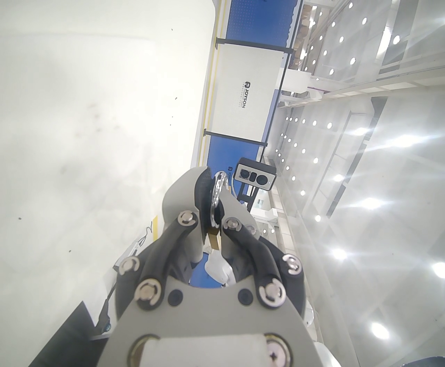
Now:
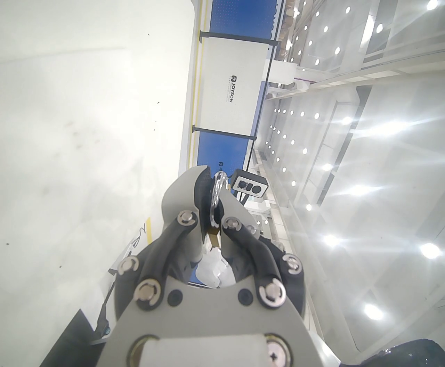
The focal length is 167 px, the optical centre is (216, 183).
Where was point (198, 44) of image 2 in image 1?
[214, 50]
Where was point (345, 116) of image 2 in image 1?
[359, 127]
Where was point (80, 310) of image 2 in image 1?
[82, 302]
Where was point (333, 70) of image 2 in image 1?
[348, 80]
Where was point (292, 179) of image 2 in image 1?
[301, 188]
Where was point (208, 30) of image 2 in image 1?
[224, 36]
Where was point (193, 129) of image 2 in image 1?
[204, 133]
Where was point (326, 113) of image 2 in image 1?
[339, 123]
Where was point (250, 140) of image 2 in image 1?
[261, 146]
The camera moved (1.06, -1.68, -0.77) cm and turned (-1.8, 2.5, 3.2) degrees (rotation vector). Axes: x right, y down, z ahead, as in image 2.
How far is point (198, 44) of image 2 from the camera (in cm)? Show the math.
Same point in image 1: (214, 50)
Lens distortion: too large to triangulate
Depth by eye ≈ 246.2 cm
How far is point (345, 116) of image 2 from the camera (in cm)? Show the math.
Same point in image 1: (359, 127)
Lens distortion: too large to triangulate
Depth by eye ≈ 437.6 cm
